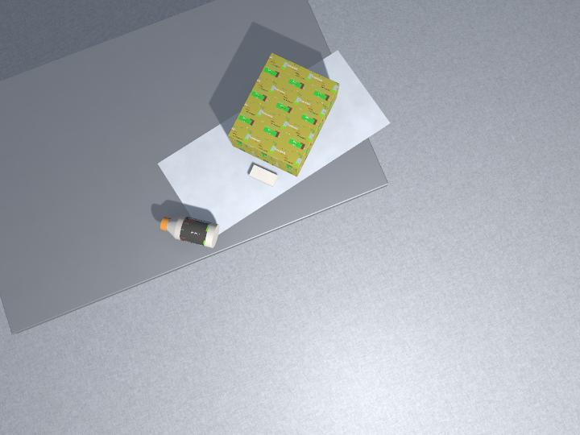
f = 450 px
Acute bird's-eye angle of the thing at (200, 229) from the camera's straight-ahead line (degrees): 71°
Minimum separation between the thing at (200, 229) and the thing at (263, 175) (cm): 13.5 cm
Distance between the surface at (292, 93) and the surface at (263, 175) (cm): 19.5 cm
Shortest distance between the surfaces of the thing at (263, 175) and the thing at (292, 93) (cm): 1.8 cm
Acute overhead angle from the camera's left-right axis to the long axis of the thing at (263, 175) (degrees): 25°
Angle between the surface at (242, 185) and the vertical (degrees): 90°
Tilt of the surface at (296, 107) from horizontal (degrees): 0°
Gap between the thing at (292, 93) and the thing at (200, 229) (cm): 18.1 cm
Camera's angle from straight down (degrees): 8°
